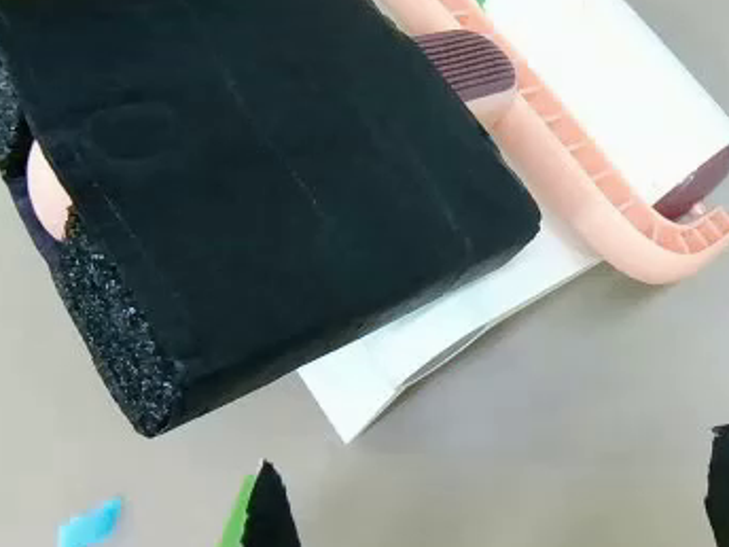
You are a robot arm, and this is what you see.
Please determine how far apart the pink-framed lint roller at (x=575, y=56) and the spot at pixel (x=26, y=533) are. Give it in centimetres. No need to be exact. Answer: About 27 centimetres
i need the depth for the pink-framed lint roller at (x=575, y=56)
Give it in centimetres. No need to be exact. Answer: About 18 centimetres
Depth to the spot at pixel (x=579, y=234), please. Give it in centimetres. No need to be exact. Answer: About 18 centimetres
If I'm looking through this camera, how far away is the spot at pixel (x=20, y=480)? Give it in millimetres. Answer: About 284 millimetres
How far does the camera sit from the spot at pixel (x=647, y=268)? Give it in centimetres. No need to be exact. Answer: About 18 centimetres
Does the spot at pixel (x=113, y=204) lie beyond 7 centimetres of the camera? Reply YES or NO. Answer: YES
